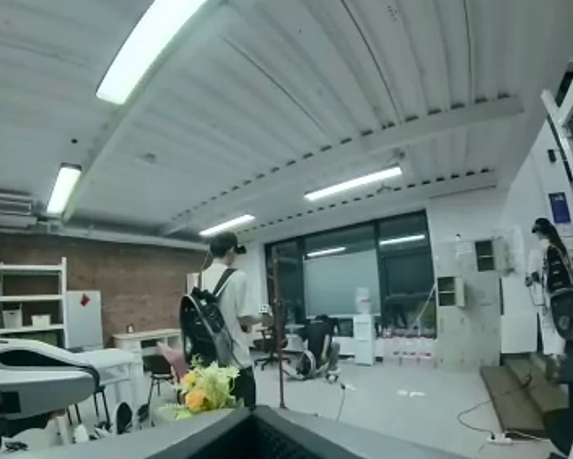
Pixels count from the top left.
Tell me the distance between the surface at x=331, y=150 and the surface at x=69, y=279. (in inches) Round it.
That's roughly 168 in.

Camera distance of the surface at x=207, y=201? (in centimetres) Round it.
I'd estimate 394 cm.

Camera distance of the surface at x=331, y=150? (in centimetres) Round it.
285 cm, roughly.

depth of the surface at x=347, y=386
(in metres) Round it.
2.72 m, roughly.

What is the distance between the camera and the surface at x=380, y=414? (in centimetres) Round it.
Close to 194 cm.

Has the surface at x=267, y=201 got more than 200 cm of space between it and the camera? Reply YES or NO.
YES.

